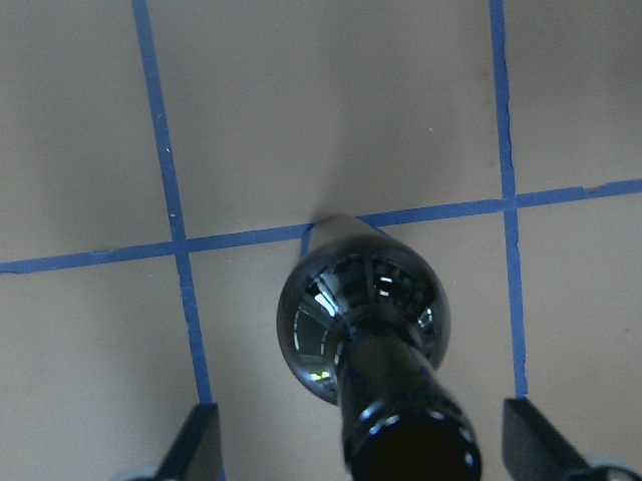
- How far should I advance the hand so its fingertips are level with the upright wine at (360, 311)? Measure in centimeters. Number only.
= 1.2
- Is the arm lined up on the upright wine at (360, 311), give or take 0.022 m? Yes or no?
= no
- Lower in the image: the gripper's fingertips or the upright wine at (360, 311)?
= the gripper's fingertips
